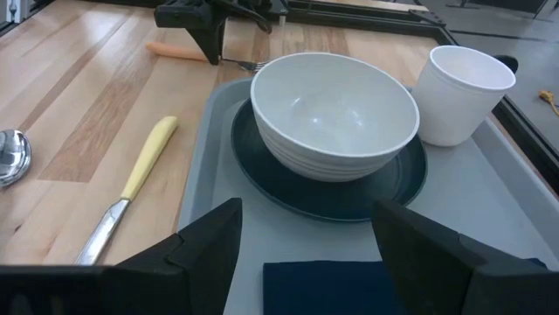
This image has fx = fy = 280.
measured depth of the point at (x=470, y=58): 32.1 cm
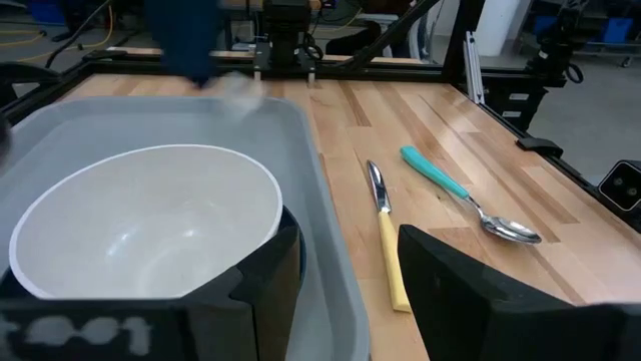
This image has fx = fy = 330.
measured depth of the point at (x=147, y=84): 57.7 cm
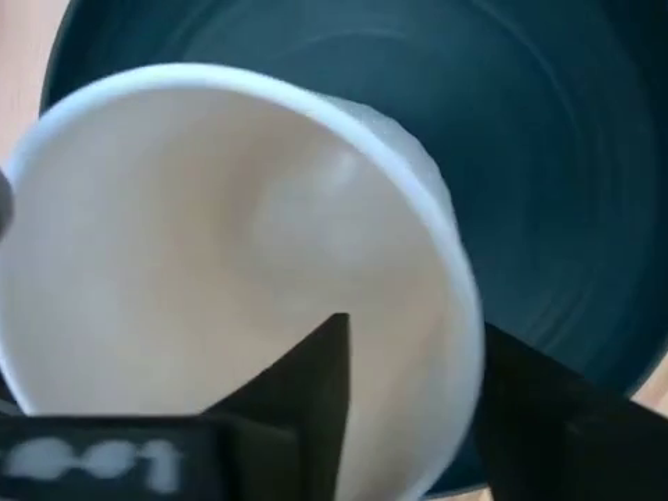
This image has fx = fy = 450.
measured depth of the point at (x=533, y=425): 6.4 cm
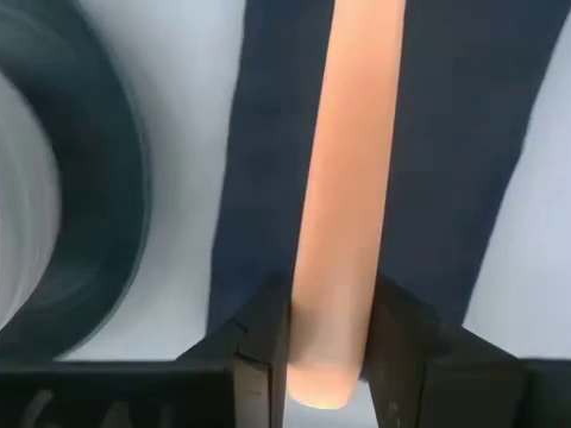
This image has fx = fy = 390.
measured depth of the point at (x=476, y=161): 15.2 cm
